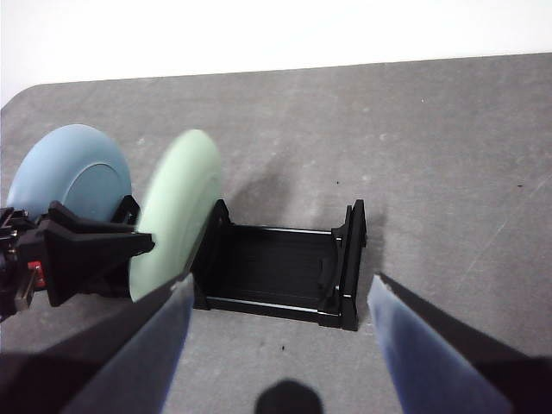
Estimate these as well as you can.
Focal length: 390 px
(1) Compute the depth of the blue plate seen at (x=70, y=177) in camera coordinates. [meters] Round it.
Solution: 0.39 meters
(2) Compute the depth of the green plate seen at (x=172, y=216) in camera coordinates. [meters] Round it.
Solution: 0.33 meters
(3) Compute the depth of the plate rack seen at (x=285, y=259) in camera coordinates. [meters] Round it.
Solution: 0.48 meters
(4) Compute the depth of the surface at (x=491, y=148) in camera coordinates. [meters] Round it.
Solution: 0.53 meters
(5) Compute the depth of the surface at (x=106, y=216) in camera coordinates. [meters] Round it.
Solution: 0.47 meters
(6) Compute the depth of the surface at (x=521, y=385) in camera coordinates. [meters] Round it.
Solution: 0.06 meters
